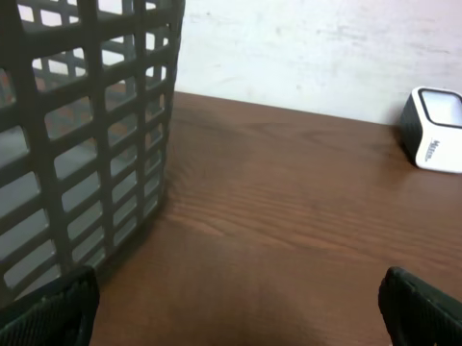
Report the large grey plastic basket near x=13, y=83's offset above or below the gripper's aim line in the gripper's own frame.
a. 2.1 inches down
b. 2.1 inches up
b
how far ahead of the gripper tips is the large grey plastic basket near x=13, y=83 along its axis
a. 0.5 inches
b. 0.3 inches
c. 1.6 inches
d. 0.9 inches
c
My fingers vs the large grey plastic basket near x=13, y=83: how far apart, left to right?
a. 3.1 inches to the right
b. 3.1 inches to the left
b
